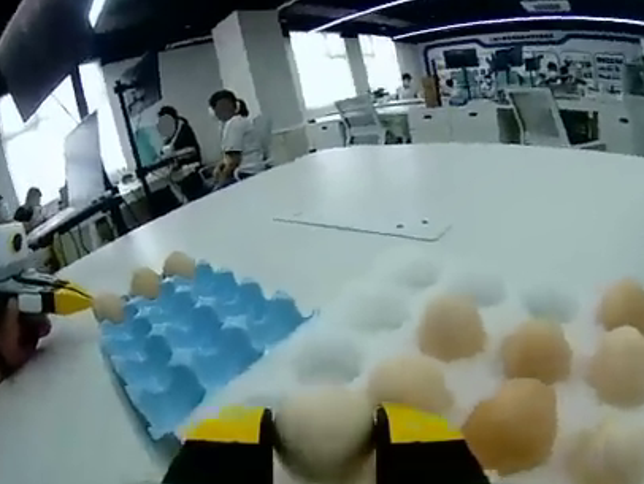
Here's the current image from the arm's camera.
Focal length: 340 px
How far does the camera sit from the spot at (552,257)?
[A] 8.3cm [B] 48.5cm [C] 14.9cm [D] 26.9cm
D
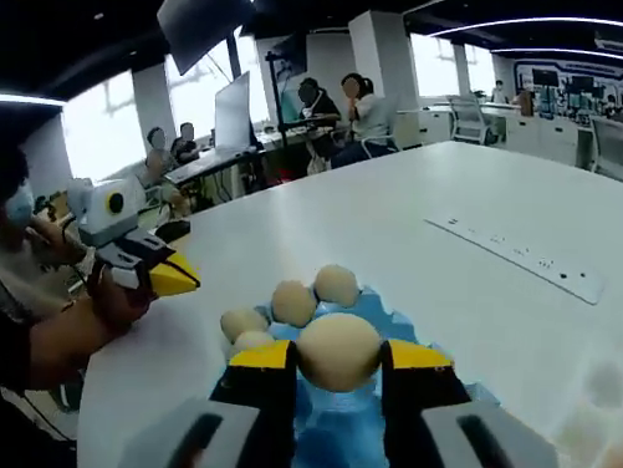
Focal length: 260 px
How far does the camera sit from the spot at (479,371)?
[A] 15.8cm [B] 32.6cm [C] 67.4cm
A
